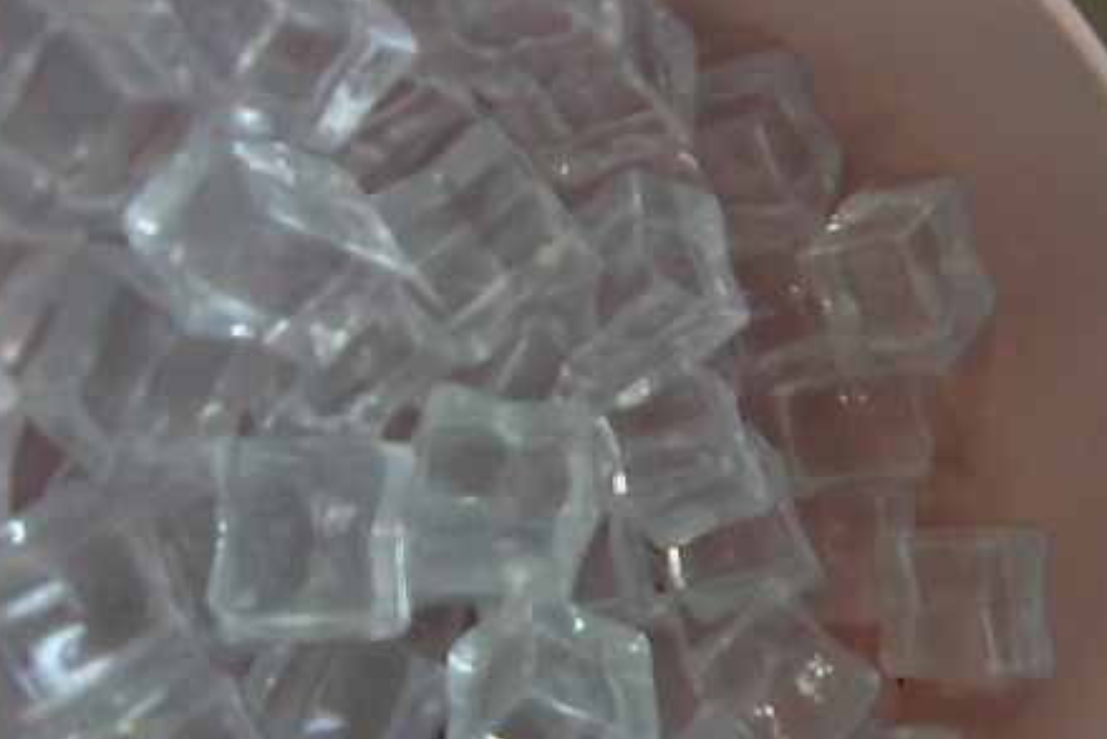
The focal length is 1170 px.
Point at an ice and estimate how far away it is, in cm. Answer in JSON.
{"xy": [964, 588], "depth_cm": 19.2}
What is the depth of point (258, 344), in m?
0.148
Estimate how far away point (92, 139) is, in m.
0.134
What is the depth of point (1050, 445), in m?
0.192
